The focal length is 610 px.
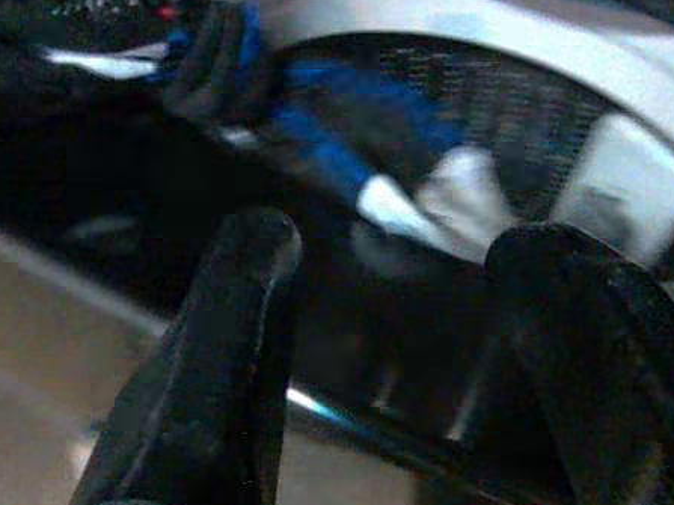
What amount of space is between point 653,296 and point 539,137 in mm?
539

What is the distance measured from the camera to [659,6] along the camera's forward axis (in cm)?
37.4

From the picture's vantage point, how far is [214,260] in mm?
80

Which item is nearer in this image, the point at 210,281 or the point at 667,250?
the point at 210,281

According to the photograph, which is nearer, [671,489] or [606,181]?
[671,489]

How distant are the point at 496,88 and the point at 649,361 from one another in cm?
52.1

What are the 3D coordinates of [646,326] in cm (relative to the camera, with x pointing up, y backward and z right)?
(-0.8, -6.6, 3.4)

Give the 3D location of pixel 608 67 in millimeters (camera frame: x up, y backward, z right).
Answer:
(140, -443, 205)

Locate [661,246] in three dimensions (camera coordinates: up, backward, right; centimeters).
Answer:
(0.5, -52.9, 28.7)

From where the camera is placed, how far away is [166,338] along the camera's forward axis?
0.07 m

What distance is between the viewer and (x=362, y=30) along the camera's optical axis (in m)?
0.52

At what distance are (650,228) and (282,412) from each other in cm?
53.9

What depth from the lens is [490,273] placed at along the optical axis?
0.10 metres

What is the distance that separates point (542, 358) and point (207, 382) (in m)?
0.04

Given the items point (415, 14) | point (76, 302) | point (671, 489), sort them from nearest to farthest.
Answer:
point (671, 489) → point (76, 302) → point (415, 14)

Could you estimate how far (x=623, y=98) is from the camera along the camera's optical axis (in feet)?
1.51

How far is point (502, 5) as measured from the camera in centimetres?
44.7

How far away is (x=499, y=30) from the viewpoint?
1.553ft

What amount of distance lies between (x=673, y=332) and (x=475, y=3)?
1.471 ft

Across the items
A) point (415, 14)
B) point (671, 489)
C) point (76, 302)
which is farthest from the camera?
point (415, 14)

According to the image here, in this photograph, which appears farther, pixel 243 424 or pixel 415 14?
pixel 415 14

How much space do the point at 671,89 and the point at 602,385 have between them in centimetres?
42.9

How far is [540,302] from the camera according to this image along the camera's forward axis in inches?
3.23
